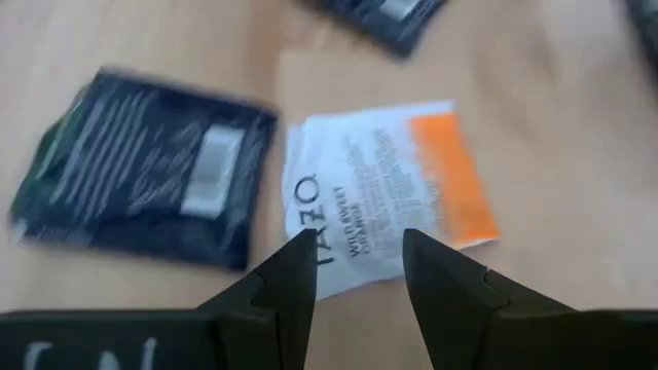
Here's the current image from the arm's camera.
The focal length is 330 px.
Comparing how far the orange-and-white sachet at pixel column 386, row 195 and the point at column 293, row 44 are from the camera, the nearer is the orange-and-white sachet at pixel column 386, row 195.
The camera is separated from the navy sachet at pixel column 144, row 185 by 4 inches.
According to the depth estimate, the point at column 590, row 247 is 5 inches from the camera.
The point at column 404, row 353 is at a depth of 4 inches.
